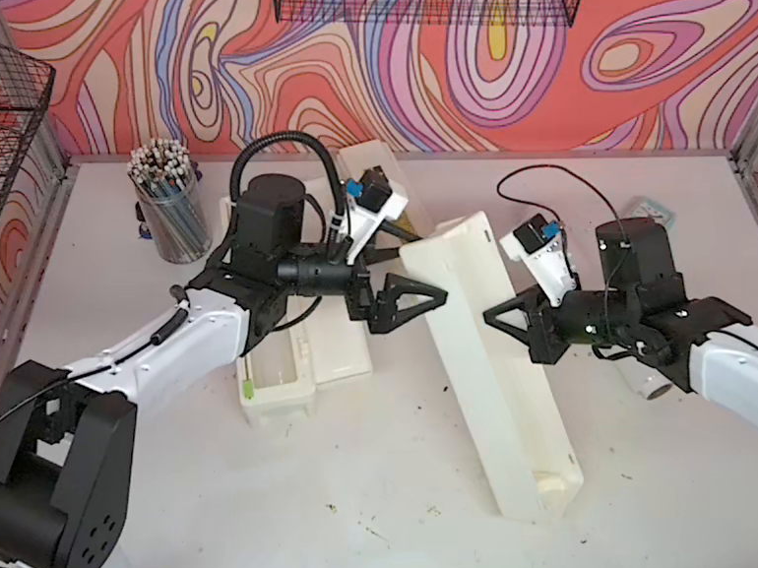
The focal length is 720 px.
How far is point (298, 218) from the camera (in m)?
0.71
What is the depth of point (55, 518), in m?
0.46
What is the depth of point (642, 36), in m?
1.10
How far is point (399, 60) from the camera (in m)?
1.13
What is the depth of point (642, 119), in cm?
122.0
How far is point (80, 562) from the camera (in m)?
0.47
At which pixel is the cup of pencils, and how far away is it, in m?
(163, 175), 0.954 m
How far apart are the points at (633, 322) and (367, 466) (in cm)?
39.4
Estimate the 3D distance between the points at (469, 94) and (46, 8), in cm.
64.9
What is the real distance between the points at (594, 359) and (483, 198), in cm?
20.6
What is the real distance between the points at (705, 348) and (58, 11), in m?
0.95
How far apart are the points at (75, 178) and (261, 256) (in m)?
0.66
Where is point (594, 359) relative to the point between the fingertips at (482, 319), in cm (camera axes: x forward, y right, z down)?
-8.1, 10.4, 3.2
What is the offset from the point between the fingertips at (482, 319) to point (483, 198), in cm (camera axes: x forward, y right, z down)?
-9.3, -1.3, -13.7
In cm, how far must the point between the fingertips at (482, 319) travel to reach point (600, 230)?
19.2
